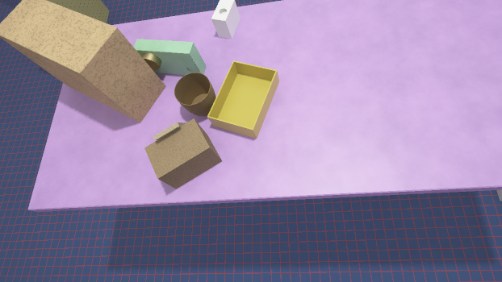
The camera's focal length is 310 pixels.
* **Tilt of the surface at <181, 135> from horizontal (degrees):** 0°
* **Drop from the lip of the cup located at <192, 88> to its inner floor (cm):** 7.2 cm
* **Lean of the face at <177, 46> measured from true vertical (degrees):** 90°
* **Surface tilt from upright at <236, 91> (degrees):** 90°
